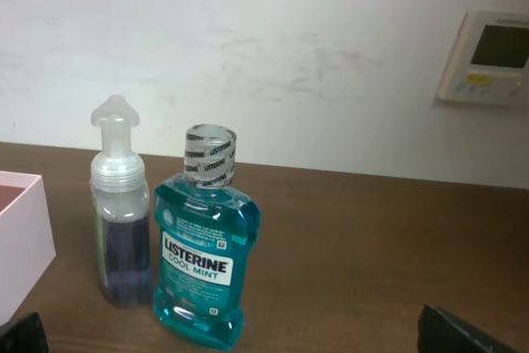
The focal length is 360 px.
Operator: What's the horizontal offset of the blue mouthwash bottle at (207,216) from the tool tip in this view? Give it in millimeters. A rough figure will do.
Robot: Left 8 millimetres
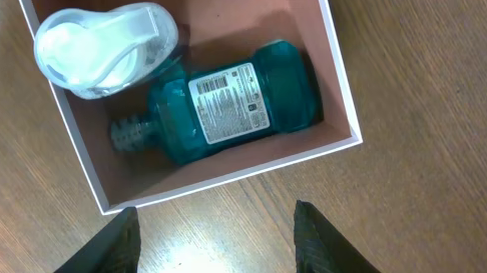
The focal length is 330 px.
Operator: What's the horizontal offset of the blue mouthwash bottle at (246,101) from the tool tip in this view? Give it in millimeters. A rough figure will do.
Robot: Right 33 millimetres
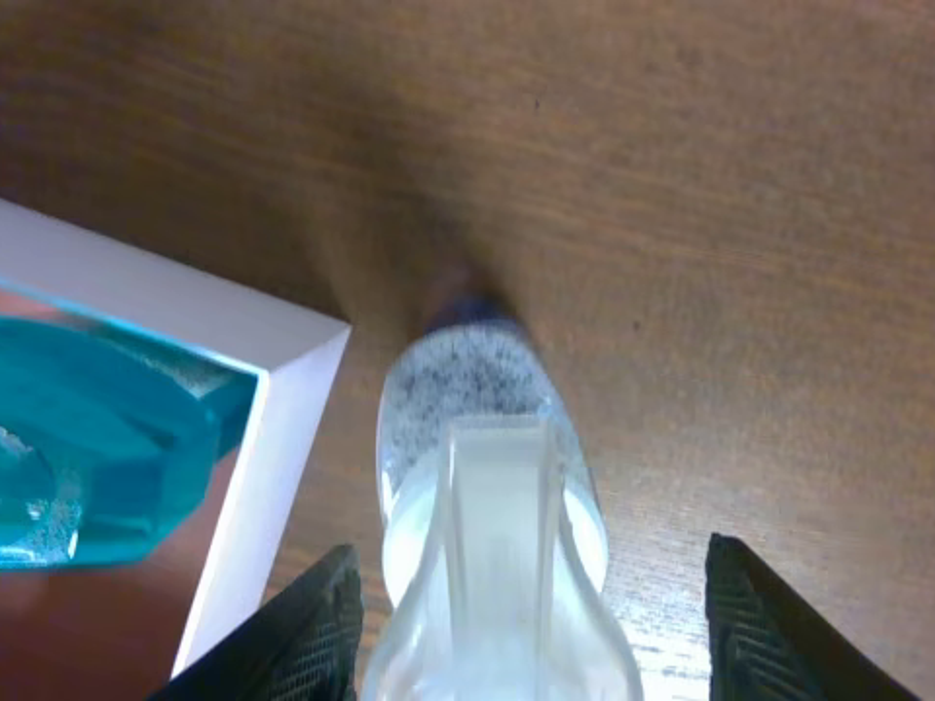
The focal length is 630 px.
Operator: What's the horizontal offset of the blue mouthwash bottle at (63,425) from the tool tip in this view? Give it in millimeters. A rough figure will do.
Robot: Left 74 millimetres
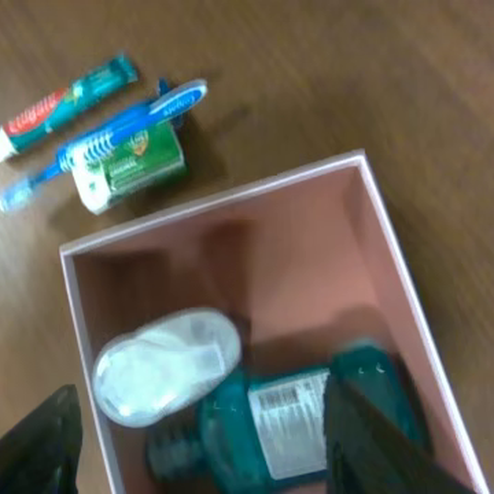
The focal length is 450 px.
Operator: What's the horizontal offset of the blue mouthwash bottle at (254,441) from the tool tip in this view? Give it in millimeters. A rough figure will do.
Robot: Right 45 millimetres
